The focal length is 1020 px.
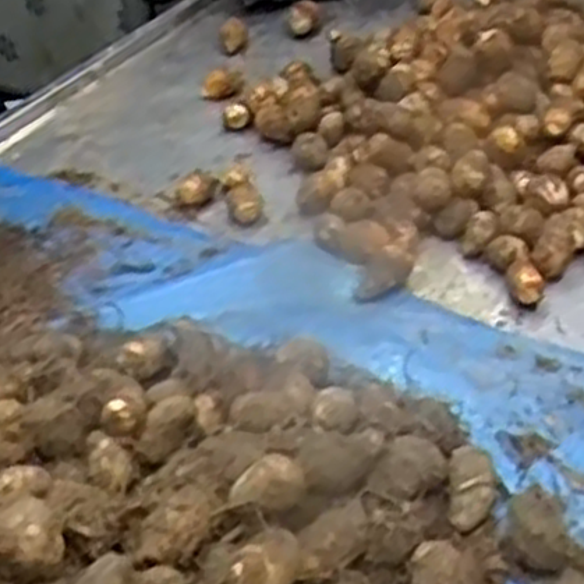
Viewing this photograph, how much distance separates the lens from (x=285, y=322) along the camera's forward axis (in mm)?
918

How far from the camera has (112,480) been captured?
764mm

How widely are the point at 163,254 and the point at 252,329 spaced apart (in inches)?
5.72

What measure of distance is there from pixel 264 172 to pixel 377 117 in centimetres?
15.1

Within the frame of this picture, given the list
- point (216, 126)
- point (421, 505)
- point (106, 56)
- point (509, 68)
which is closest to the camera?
point (421, 505)

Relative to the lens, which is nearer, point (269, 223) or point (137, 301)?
point (137, 301)

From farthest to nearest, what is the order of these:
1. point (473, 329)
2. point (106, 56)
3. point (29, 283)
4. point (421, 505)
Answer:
point (106, 56) → point (29, 283) → point (473, 329) → point (421, 505)

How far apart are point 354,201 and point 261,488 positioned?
41.3cm

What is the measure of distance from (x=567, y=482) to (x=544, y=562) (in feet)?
0.28

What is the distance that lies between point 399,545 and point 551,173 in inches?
16.66

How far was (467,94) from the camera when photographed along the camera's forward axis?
3.686 feet

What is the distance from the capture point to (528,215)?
0.94 m

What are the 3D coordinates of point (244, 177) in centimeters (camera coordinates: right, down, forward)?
(-5.0, -12.0, 106.7)

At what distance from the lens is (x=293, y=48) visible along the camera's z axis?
130.4 cm

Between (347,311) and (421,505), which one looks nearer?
(421,505)

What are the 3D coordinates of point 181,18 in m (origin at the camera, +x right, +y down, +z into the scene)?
(-0.155, -0.382, 1.397)

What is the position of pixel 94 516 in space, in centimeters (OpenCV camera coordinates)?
(-13.1, 14.7, 69.6)

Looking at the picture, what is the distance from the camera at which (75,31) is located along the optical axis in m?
2.44

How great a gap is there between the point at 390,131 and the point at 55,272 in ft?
1.21

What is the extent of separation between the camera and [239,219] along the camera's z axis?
103.3 centimetres

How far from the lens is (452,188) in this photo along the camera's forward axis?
3.189 ft

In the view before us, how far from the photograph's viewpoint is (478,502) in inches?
28.53

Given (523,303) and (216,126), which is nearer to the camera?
(523,303)
